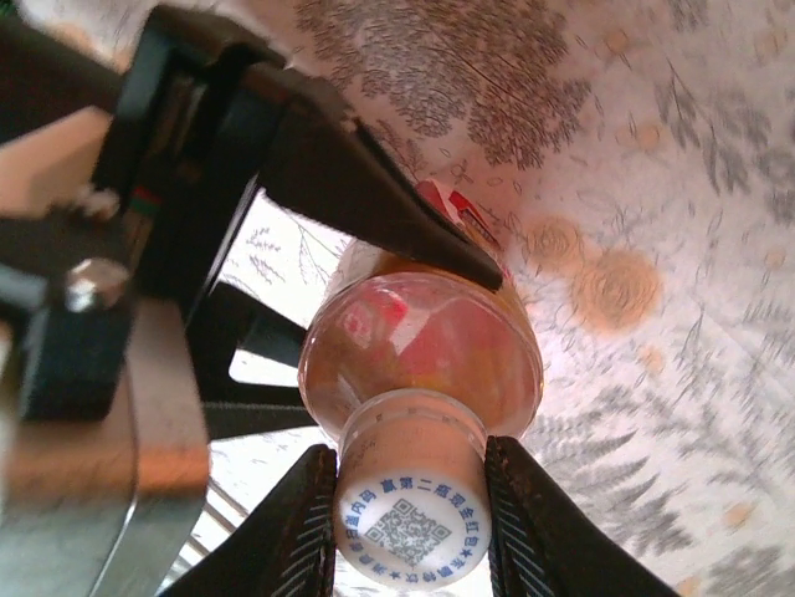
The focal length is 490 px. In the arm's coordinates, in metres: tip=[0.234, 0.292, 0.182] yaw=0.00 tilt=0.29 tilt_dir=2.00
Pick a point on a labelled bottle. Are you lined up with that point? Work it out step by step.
Labelled bottle: pixel (420, 363)
Going straight down, the gripper lands at: (445, 295)
Offset right in the image ≈ 0.000 m
Offset up in the image ≈ 0.012 m (measured parallel to the ground, though from here the point appears below the landing spot)
Image right, in the arm's axes = (cos(yaw), sin(yaw)) = (cos(0.00), sin(0.00)) = (1.000, 0.000)
Image up, in the arm's axes = (-sin(yaw), cos(yaw)) = (0.000, 1.000)
Move = offset right × image right + offset up × image up = 0.000 × (1.000, 0.000) + 0.012 × (0.000, 1.000) = (0.000, 0.012) m
Goal = tip + move = (0.234, 0.292) + (0.000, 0.012) = (0.234, 0.304) m
Length of the move = √(0.000² + 0.012²) = 0.012 m
Lined up (within 0.02 m)? 0.012 < 0.02, so yes
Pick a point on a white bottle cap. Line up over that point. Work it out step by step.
White bottle cap: pixel (413, 521)
Going straight down, the gripper lands at: (445, 295)
Offset right in the image ≈ 0.004 m
Offset up in the image ≈ 0.004 m
Image right, in the arm's axes = (cos(yaw), sin(yaw)) = (cos(0.00), sin(0.00)) = (1.000, 0.000)
Image up, in the arm's axes = (-sin(yaw), cos(yaw)) = (0.000, 1.000)
Move = offset right × image right + offset up × image up = 0.004 × (1.000, 0.000) + 0.004 × (0.000, 1.000) = (0.004, 0.004) m
Goal = tip + move = (0.234, 0.292) + (0.004, 0.004) = (0.238, 0.296) m
Length of the move = √(0.004² + 0.004²) = 0.006 m
Lined up to begin with (within 0.02 m)? 0.006 < 0.02, so yes
